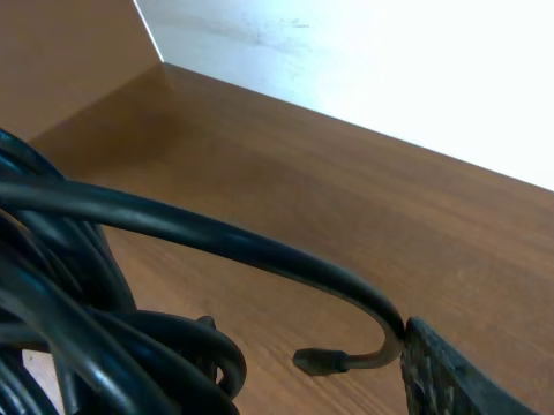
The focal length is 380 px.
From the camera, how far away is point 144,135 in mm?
815

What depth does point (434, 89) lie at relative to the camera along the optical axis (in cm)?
53.5

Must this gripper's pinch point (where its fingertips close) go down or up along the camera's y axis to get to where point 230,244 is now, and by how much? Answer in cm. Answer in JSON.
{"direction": "up", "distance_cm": 2.7}

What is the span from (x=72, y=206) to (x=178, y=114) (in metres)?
0.819

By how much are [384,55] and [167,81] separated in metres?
0.605

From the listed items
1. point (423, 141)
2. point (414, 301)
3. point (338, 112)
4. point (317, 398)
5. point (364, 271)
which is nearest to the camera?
point (317, 398)

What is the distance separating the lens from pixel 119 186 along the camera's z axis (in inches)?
28.11

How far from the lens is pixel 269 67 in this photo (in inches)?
29.95

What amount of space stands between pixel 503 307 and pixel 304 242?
0.267 m

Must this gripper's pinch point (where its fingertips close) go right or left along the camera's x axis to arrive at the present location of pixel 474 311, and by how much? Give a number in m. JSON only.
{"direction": "right", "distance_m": 0.225}

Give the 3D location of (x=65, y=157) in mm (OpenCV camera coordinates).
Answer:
(-439, -105, 818)

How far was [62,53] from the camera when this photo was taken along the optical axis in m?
0.879

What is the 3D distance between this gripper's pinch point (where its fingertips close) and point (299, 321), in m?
0.382

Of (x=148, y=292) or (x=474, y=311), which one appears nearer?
(x=474, y=311)

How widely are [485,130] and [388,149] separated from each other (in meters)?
0.160

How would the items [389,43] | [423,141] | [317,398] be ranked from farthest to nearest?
[423,141], [389,43], [317,398]

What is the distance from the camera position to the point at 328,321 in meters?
0.453

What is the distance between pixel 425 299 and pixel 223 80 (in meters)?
0.691

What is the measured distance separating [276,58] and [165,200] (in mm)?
342

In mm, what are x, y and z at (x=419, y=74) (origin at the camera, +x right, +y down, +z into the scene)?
(212, -198, 536)

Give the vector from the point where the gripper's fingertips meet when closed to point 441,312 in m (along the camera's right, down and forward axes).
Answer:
(0.187, 0.091, 0.334)

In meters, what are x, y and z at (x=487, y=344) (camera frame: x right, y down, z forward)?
(0.233, 0.152, 0.394)

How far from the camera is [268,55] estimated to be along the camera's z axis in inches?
29.03

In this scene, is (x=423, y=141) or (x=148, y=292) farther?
(x=423, y=141)

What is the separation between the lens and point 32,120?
887 millimetres

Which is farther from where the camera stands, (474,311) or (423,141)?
(423,141)

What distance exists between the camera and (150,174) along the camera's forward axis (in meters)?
0.721
